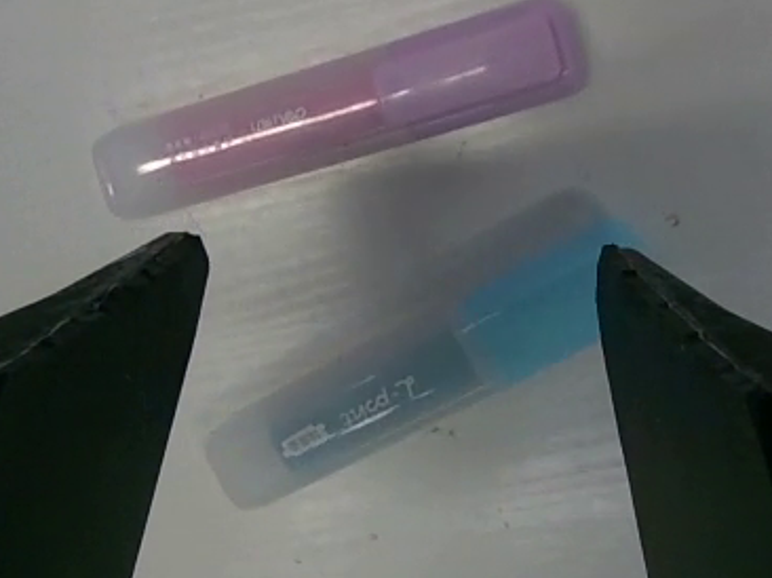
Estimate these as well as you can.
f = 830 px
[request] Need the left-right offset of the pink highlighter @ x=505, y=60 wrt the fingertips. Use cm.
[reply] 2cm right.
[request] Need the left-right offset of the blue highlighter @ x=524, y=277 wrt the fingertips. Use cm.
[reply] 3cm right.
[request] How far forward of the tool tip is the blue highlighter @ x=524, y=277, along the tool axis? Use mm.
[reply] About 24mm.
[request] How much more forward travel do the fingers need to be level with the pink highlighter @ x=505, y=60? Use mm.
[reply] About 53mm.
